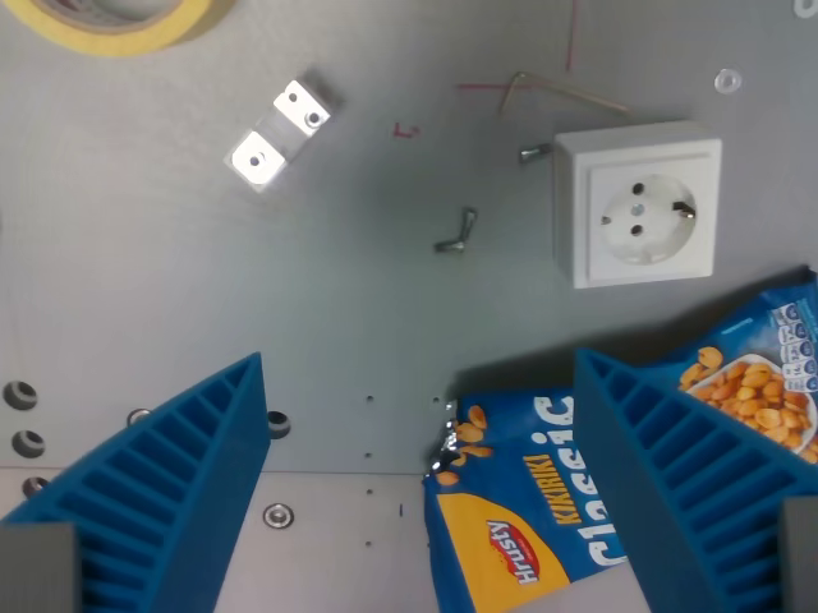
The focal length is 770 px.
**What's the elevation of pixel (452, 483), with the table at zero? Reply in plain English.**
It's 3.3 cm up.

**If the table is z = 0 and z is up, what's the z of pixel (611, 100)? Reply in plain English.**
Its height is 0.0 cm.

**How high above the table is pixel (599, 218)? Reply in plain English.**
Its height is 5.1 cm.

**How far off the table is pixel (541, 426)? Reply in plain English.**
It's 4.5 cm up.

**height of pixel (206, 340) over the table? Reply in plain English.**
It's 0.0 cm up.

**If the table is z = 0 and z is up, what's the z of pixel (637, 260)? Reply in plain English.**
It's 4.7 cm up.

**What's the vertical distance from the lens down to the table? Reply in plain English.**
It's 37.3 cm up.

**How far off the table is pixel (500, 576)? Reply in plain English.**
Its height is 3.6 cm.

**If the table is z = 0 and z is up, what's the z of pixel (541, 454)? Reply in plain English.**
Its height is 4.3 cm.

